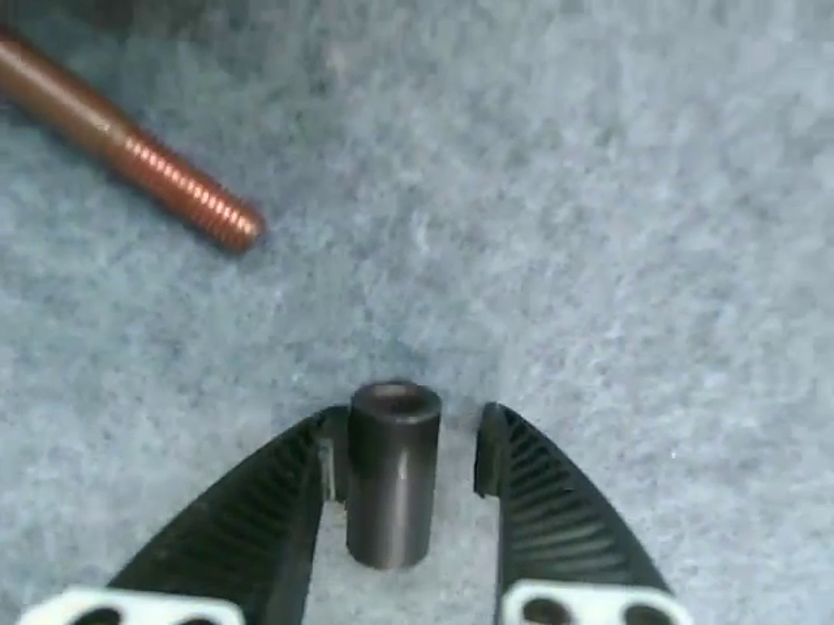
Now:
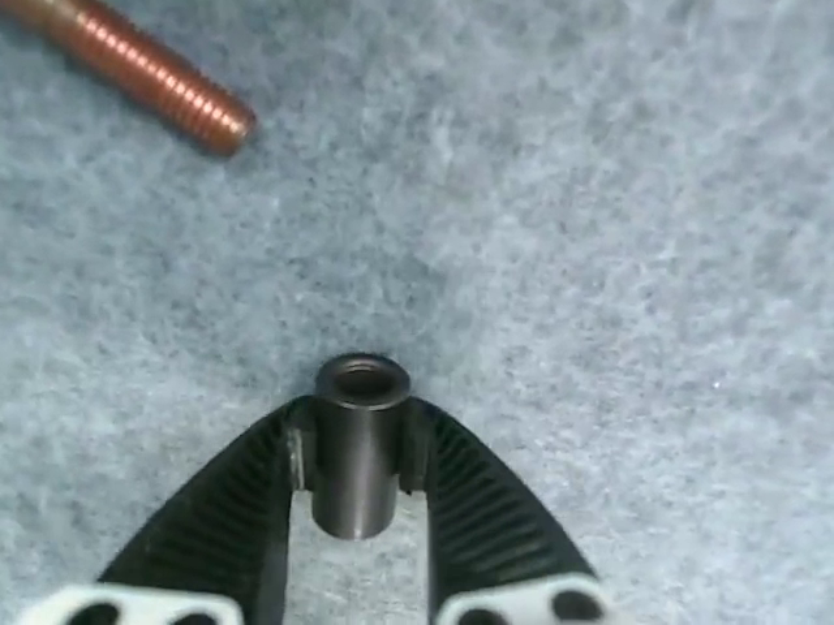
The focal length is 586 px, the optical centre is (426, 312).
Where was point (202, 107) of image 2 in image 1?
[222, 213]
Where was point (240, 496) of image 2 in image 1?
on the gripper
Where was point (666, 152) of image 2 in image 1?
[603, 248]
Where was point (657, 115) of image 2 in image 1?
[593, 218]
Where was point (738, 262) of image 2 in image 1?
[674, 338]
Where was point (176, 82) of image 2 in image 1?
[201, 193]
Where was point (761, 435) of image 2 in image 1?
[721, 504]
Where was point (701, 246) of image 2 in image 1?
[642, 326]
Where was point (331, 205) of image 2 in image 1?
[327, 296]
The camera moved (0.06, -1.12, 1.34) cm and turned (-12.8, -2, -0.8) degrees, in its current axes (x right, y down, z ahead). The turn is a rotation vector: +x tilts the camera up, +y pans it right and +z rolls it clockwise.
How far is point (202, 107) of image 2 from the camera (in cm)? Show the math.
In image 1: (222, 213)
Lens distortion: small
Corrected for the turn = (222, 213) rotated by (12.8, 2, 0.8) degrees = (234, 70)
Parallax in y = 70 − 107 = -37 px
Pixels from centre = 70 − 312 = -242 px
Depth = (focal length × move down − pixels from centre × move ahead) ÷ parallax = (586 × (-1.12) − (-242) × 1.34) ÷ (-37) = (-656.32 − (-324.28)) ÷ (-37) = -332.04 ÷ (-37) = 9.0 cm
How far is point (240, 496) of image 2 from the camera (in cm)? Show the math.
In image 1: it moves with the camera, so can't triangulate
Depth ≈ 9.5 cm
